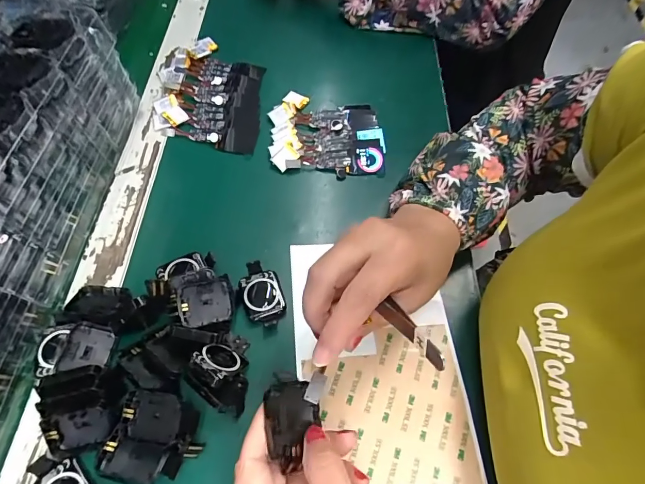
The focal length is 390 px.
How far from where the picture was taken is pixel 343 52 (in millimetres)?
536

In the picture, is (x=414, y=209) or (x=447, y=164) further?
(x=447, y=164)

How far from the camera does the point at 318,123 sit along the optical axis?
16.18 inches

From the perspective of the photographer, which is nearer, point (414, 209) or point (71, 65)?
point (414, 209)

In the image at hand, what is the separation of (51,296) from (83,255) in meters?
0.041

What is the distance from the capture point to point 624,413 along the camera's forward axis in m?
0.187

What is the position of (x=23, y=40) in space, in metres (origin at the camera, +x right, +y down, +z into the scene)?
(-0.238, -0.160, 0.307)

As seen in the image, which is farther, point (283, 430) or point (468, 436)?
point (468, 436)

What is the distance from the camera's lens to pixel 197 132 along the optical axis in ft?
1.310

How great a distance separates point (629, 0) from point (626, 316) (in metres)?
2.104

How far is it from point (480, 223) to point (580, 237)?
0.224ft

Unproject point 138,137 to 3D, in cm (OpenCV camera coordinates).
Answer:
(-19.2, -10.9, 40.2)

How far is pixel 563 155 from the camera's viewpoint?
30.1 cm

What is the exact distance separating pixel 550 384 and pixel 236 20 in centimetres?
54.8

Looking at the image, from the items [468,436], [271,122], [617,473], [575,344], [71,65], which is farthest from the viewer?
[271,122]

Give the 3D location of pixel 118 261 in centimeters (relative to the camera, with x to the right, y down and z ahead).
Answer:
(-17.5, 1.7, 33.2)

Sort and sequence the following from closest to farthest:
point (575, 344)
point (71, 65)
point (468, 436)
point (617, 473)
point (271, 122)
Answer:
point (617, 473) < point (575, 344) < point (468, 436) < point (71, 65) < point (271, 122)

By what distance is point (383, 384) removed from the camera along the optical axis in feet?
0.954

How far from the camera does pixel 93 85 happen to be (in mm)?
343

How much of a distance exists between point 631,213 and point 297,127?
11.77 inches

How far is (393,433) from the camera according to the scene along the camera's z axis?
0.898 ft

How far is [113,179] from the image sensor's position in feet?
1.222

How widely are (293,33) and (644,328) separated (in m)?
0.509
